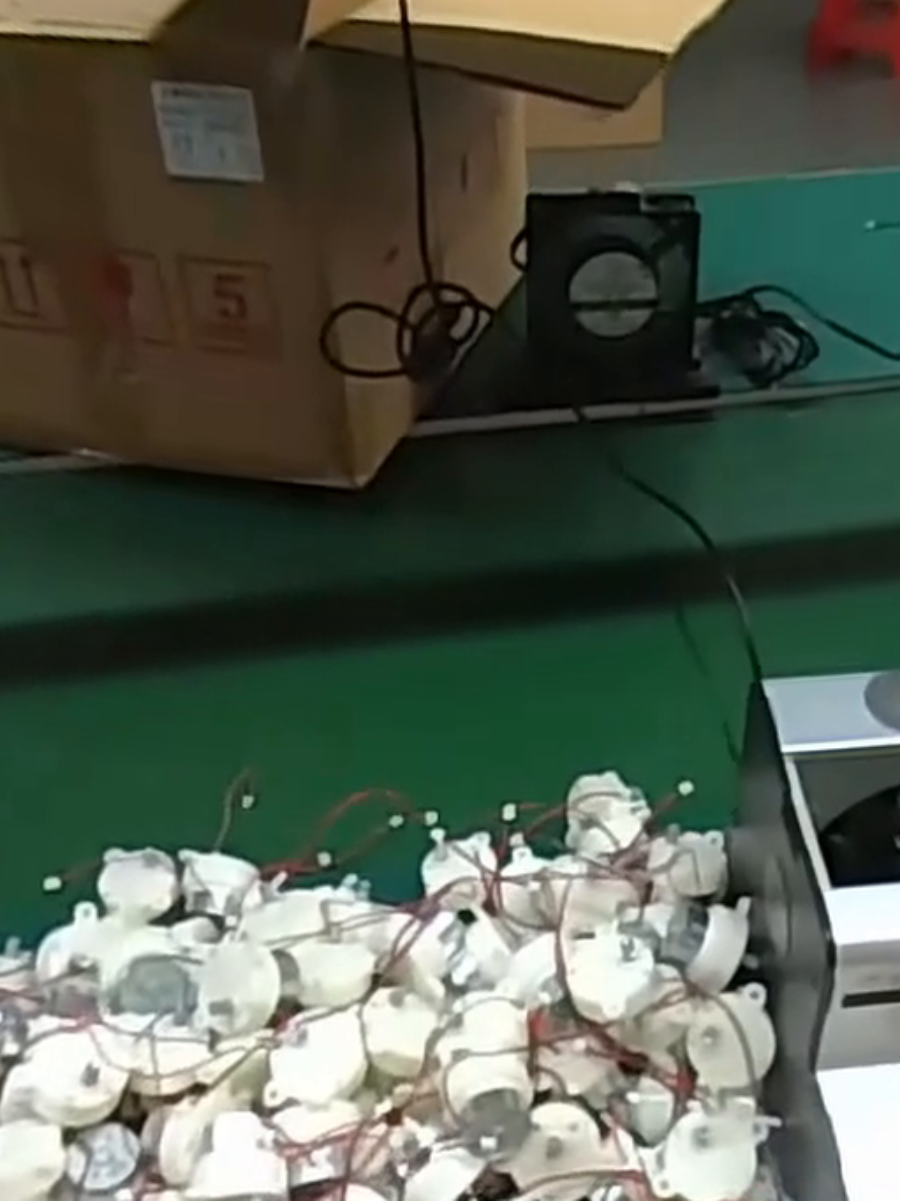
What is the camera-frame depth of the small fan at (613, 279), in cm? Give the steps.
Edge pixels: (619, 191), (619, 402)
Actual span parallel to the image plane ≈ 15.0 cm
Apparent span = 402 - 191 = 211 px
Focal length ≈ 1330 px
Distance = focal length * actual span / apparent span = 1330 * 15.0 / 211 = 94.5 cm
